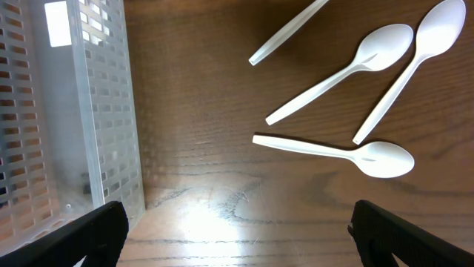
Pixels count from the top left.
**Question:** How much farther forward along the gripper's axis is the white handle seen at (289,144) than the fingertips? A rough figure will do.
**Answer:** 6 inches.

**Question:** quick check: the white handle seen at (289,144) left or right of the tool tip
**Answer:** Right.

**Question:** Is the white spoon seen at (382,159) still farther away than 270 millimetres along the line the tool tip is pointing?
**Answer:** No.

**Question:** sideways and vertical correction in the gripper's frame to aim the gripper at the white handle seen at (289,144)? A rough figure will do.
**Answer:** Right by 2 inches and down by 2 inches.

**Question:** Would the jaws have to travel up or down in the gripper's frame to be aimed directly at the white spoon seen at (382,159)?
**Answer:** Down.

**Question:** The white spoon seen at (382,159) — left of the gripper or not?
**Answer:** No.

